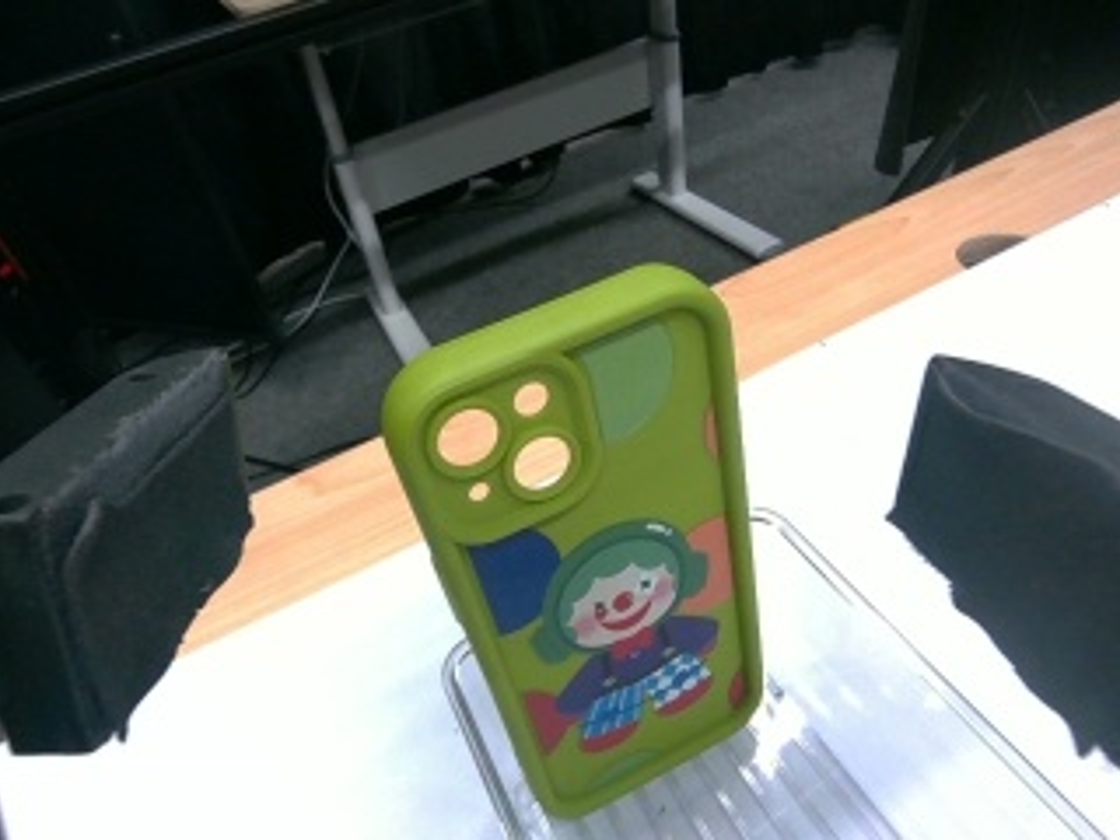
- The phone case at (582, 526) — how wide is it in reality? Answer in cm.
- 7 centimetres.
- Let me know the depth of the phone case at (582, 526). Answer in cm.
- 17 centimetres.
